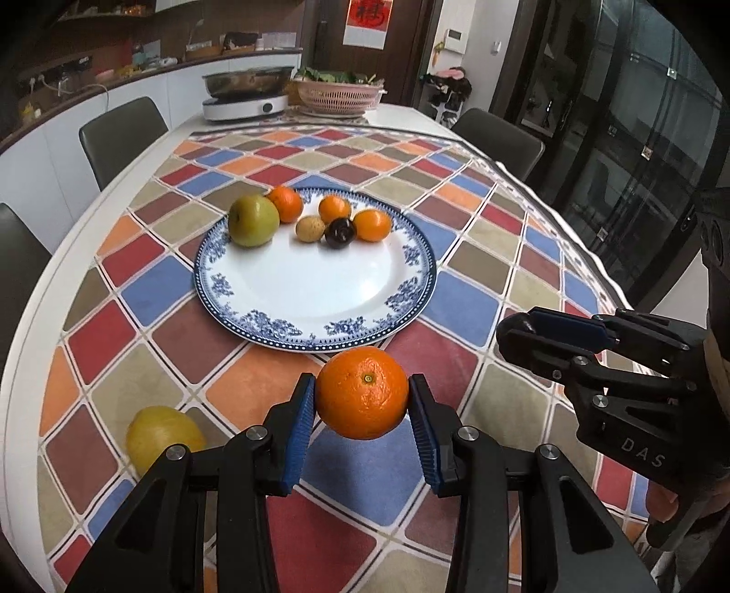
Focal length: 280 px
If the gripper traveled in a straight line from the camera to each object, which trip would be shorter, the green apple or the yellow fruit near <159, 435>?
the yellow fruit
After releasing the tan fruit near <310, 227>, which way in the camera image should the wrist move to get to the yellow fruit near <159, 435>, left or right?
left
If a ripple spread out evenly in all directions from the camera, which object would it pass first, the yellow fruit near <159, 435> or the tan fruit near <310, 227>?
the yellow fruit
In a photo editor, should I drag the yellow fruit near <159, 435> right or left to bring it horizontally closer to the tan fruit near <310, 227>?
right
Which of the yellow fruit near <159, 435> or the tan fruit near <310, 227> has the larger y coordinate if y increases downward in the image?
the yellow fruit
